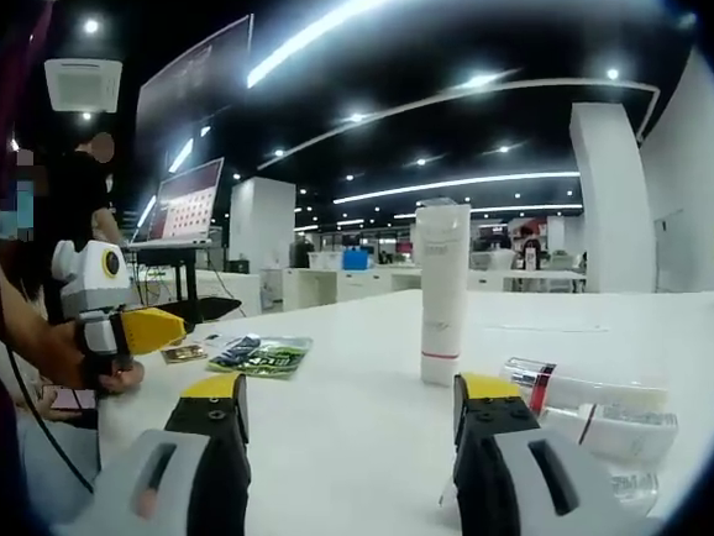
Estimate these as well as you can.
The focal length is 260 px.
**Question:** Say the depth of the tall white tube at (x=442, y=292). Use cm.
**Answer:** 25.0 centimeters

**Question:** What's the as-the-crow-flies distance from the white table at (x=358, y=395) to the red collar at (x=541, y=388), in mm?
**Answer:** 172 millimeters

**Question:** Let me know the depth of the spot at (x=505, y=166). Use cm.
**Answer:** 399.6 centimeters

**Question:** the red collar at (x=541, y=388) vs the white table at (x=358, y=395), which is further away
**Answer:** The white table

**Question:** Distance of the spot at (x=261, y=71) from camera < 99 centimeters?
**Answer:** No

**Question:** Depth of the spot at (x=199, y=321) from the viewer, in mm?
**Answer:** 232 millimeters

